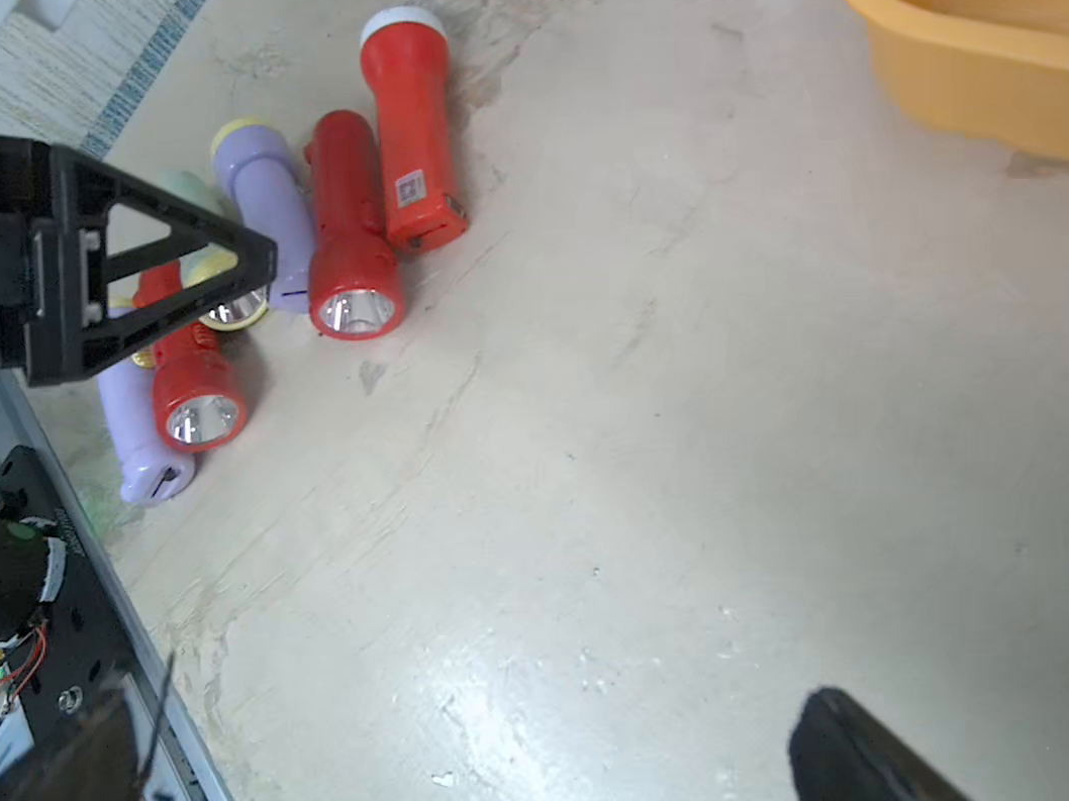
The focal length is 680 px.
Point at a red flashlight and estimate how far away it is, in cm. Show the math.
Location: (402, 42)
Edges: (398, 7), (428, 249)
Apparent size = √((428 − 398)² + (249 − 7)²) = 244 px
Real size ≈ 12.0 cm
Depth = focal length × real size ÷ apparent size = 680 × 12.0 ÷ 244 = 33.4 cm
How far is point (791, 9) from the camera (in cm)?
29.3
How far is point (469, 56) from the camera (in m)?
0.39
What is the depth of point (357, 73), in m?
0.43
